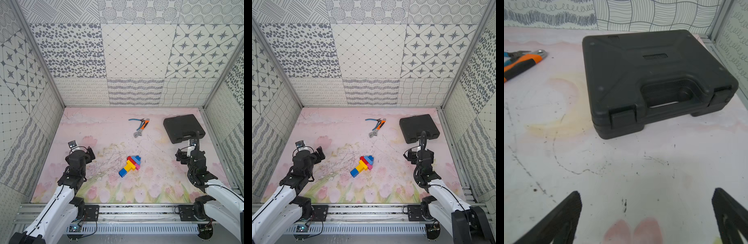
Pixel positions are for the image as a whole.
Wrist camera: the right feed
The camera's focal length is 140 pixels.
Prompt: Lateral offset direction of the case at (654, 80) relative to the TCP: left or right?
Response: Right

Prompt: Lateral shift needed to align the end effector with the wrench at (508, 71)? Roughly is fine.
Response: Left by 26 centimetres

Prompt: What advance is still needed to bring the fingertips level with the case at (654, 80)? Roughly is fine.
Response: 14 centimetres

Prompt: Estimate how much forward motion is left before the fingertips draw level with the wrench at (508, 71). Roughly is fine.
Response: 20 centimetres

